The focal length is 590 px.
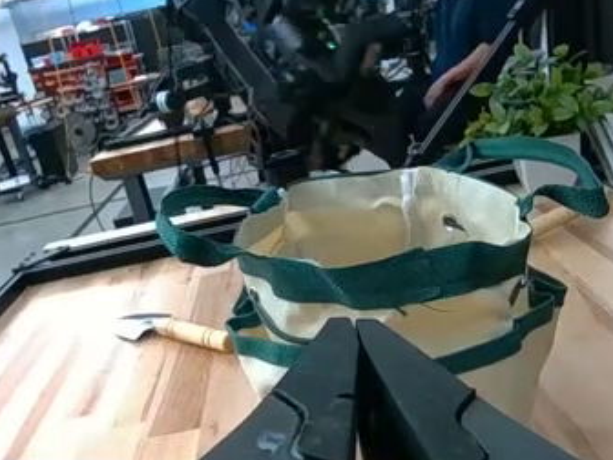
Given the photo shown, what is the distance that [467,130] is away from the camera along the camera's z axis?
28.88 inches

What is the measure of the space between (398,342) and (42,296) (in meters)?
0.754

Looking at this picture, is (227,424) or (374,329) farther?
(227,424)

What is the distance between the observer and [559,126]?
689 mm

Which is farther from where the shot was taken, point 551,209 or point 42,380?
point 551,209

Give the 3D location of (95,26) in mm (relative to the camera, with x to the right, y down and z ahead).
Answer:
(-1668, -1606, 4719)

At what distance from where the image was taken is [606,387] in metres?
0.381

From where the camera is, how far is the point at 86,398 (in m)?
0.496

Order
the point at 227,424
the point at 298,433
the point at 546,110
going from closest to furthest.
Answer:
the point at 298,433
the point at 227,424
the point at 546,110

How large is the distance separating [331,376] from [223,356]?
0.453 meters

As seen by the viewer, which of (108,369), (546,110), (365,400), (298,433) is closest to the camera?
(298,433)

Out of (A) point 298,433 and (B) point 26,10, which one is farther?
(B) point 26,10

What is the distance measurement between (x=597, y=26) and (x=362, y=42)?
375 mm

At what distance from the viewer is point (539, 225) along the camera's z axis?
2.088 ft

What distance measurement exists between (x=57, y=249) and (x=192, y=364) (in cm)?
45.2

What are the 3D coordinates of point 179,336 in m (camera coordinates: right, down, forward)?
(-0.120, 0.101, 0.555)

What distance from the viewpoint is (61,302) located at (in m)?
0.728

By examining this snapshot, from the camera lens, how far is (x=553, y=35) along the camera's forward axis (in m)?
0.718

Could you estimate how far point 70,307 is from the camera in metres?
0.701

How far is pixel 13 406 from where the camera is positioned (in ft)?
1.664

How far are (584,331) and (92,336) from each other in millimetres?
467

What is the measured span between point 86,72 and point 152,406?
4845mm

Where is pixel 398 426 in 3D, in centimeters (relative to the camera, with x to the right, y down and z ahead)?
(1.2, 2.5, 7.3)
